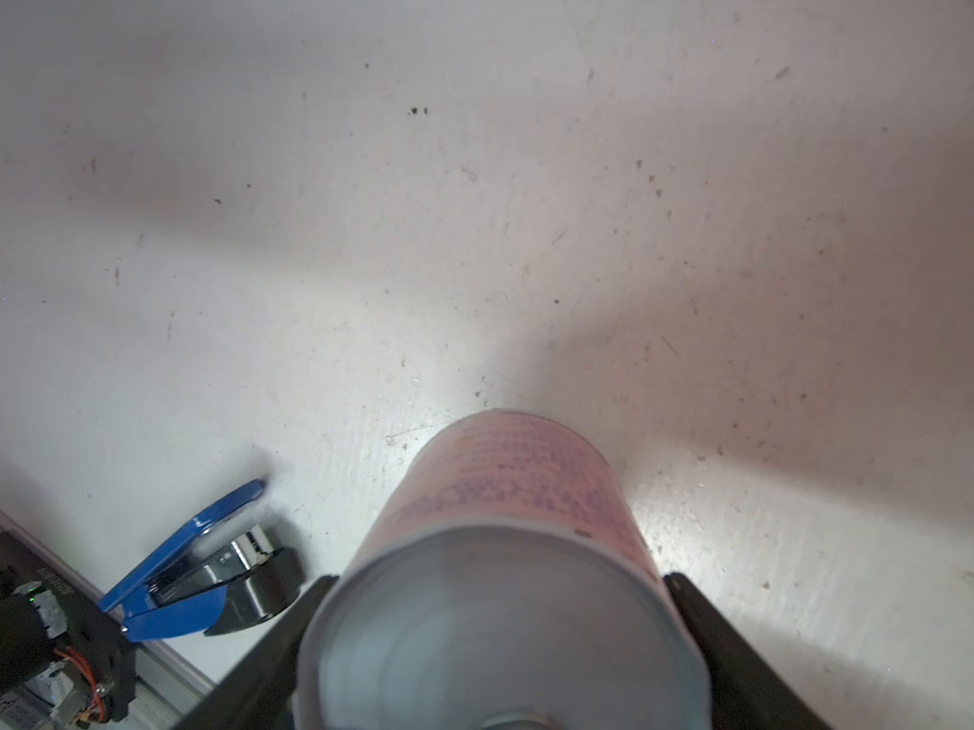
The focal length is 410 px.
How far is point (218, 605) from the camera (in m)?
0.214
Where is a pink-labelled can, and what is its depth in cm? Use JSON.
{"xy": [497, 614], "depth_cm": 6.9}
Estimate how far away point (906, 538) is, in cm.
12.1
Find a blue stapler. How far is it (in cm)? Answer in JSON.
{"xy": [189, 591], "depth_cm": 23.0}
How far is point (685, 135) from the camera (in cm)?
13.0
